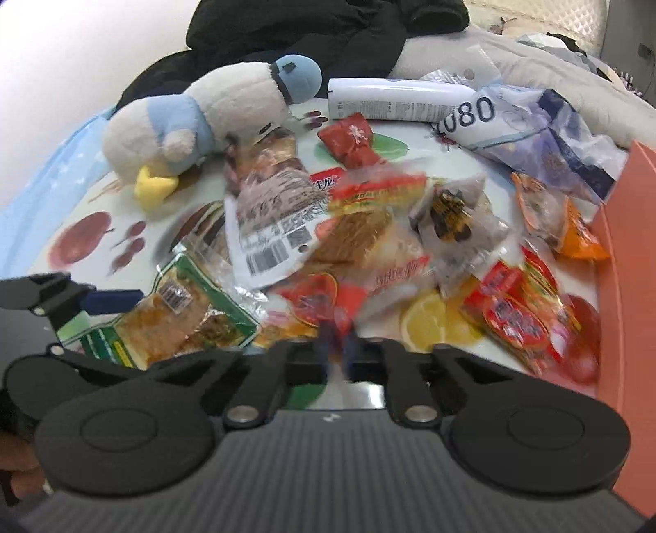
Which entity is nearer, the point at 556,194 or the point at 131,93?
the point at 556,194

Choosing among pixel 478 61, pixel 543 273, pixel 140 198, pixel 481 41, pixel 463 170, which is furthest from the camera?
pixel 481 41

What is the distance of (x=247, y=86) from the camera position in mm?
276

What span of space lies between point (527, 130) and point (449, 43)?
0.988 feet

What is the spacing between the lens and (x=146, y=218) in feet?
0.925

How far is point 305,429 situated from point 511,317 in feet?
0.596

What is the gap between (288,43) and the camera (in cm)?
42.5

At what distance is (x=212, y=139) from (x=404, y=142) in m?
0.223

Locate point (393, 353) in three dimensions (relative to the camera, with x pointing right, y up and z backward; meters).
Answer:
(0.018, -0.031, -0.088)

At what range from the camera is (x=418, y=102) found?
0.346 metres

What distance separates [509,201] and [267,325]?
0.258m

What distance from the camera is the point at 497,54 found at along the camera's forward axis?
417 mm

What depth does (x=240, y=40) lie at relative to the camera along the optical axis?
41.7cm

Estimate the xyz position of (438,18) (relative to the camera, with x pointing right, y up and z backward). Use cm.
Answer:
(19.4, 43.2, -41.2)

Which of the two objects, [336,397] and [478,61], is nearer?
[336,397]

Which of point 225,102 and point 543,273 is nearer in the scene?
point 543,273

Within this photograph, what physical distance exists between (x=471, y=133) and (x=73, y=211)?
0.531 m

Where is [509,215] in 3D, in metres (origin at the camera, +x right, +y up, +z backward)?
(0.172, 0.036, -0.260)

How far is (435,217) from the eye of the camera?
22.2cm

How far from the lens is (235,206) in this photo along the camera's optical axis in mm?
261

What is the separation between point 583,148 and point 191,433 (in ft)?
1.289

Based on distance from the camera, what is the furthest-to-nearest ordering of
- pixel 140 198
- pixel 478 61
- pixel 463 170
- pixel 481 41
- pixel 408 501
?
pixel 481 41 > pixel 478 61 > pixel 463 170 > pixel 140 198 > pixel 408 501

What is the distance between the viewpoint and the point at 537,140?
9.88 inches
